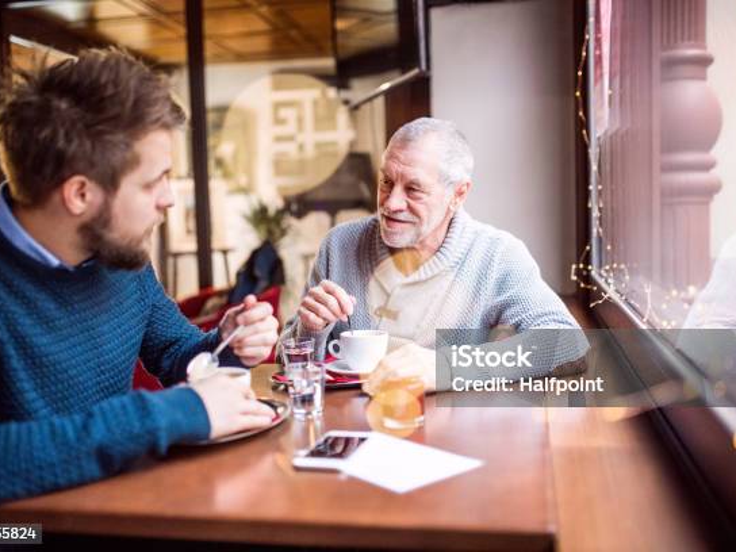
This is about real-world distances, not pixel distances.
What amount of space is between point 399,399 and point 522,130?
217 cm

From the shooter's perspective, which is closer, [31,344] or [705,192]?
[31,344]

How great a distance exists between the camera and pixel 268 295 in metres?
2.82

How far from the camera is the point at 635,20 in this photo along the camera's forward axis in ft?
6.81

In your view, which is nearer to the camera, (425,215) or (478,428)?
(478,428)

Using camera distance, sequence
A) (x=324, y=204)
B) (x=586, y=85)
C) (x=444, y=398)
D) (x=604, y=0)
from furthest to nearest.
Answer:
(x=324, y=204)
(x=586, y=85)
(x=604, y=0)
(x=444, y=398)

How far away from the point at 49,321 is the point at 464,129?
7.56 feet

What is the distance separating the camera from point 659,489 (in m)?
1.22

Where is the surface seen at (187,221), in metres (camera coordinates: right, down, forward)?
(-1.50, -0.45, 5.74)

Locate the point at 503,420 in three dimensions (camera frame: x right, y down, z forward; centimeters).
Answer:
(22, 23, 111)

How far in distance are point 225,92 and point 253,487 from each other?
564 cm

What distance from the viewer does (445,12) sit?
3.03 m

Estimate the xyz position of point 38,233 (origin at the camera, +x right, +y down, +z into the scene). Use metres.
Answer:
(-0.52, -0.07, 1.10)

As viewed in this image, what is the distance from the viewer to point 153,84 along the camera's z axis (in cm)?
112

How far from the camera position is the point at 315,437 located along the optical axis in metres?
1.04

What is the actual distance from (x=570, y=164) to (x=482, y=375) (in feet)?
6.31

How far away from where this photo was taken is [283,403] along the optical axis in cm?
119

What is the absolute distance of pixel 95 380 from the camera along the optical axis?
1.15 meters

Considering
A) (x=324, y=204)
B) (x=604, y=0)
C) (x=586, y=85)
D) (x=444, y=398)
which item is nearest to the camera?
(x=444, y=398)

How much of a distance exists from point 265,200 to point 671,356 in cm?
473

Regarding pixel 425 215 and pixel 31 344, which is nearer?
pixel 31 344

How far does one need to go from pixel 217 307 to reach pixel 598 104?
215 centimetres

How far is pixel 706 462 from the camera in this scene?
1.17m
